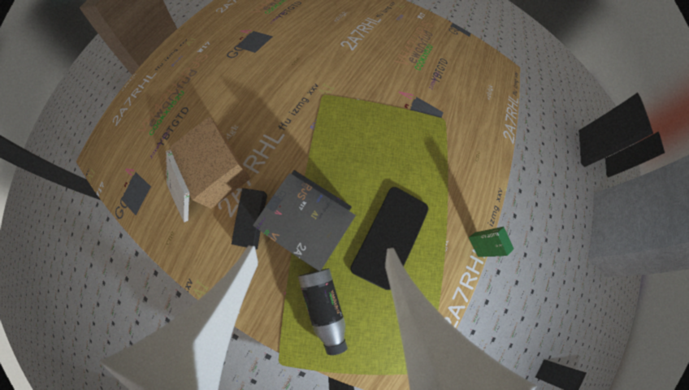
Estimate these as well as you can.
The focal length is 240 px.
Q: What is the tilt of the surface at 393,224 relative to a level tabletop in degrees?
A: ~0°
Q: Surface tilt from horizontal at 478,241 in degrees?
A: ~90°
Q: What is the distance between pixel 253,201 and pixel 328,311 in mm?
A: ~177 millimetres
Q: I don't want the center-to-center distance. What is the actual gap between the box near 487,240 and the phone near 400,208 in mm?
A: ~87 millimetres
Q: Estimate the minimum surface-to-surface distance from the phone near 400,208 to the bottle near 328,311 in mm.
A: ~30 millimetres
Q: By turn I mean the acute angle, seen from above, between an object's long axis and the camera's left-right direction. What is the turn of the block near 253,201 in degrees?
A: ~83°
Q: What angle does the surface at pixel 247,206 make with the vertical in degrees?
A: ~90°
